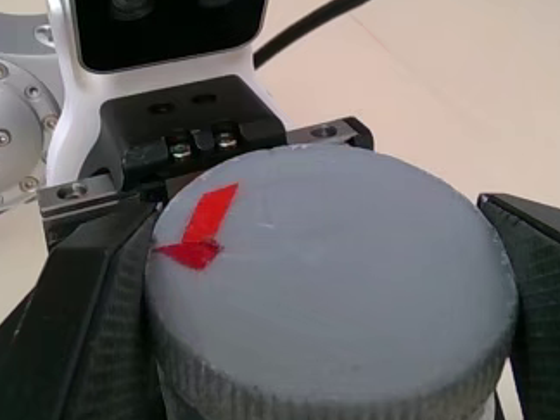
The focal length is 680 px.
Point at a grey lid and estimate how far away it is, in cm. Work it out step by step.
Location: (343, 329)
Edges: (149, 265), (509, 337)
Size in the image = √((509 − 149)² + (337 − 265)²) = 367 px
Physical size ≈ 4.4 cm
Depth = focal length × physical size / size in the image = 680 × 4.4 / 367 = 8.2 cm
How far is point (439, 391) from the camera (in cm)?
7.3
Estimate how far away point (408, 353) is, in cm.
7.5
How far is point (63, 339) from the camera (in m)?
0.064
